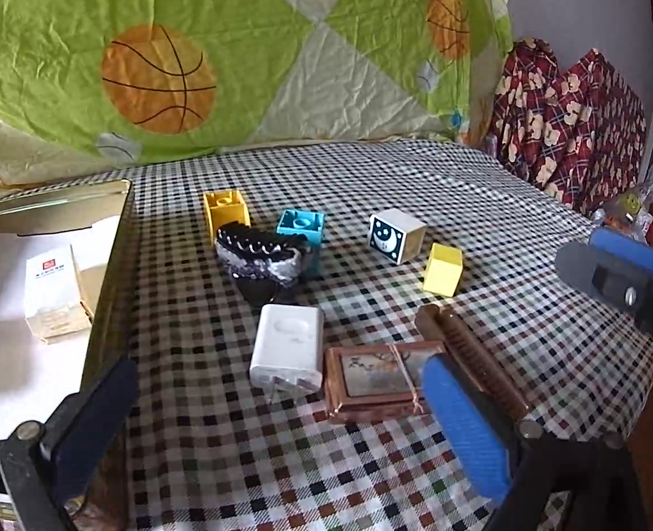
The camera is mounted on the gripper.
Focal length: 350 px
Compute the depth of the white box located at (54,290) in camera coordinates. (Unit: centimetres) Roughly 17.1 centimetres.
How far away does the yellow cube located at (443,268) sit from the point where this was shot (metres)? Roughly 0.252 metres.
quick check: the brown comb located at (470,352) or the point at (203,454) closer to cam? The point at (203,454).
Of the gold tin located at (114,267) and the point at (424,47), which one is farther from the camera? The point at (424,47).
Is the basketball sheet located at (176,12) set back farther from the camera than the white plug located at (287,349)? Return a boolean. True
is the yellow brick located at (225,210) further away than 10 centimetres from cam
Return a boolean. True
